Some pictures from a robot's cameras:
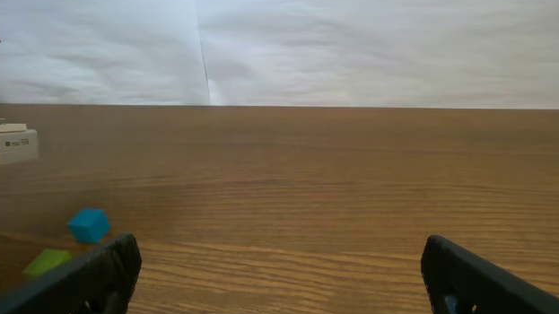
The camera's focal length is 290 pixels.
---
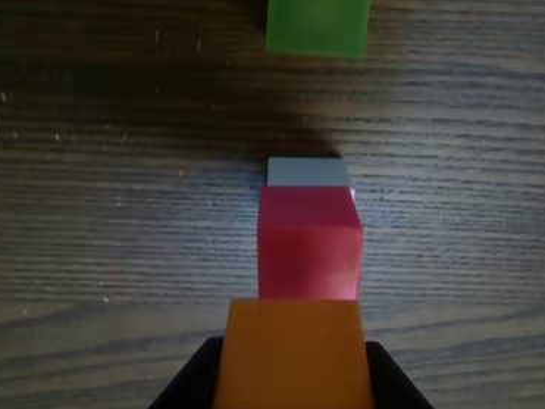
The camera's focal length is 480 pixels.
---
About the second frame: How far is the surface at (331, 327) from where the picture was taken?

Measured from the camera, the surface at (331, 327) is 87 mm away.

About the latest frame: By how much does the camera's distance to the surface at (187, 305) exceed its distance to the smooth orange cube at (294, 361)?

The extra depth of the surface at (187, 305) over the smooth orange cube at (294, 361) is 103 mm.

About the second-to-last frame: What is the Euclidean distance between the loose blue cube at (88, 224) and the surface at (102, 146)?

The vector from the loose blue cube at (88, 224) to the surface at (102, 146) has a length of 238 mm.

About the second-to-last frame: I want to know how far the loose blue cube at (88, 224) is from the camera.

The camera sees the loose blue cube at (88, 224) at a depth of 319 mm.

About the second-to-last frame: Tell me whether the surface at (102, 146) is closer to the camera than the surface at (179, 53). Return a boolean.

true

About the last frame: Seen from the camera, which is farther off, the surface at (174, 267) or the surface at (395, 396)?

Of the surface at (174, 267) and the surface at (395, 396), the more remote from the camera is the surface at (174, 267).

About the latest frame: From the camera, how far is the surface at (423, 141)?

From the look of it, the surface at (423, 141) is 158 mm from the camera.

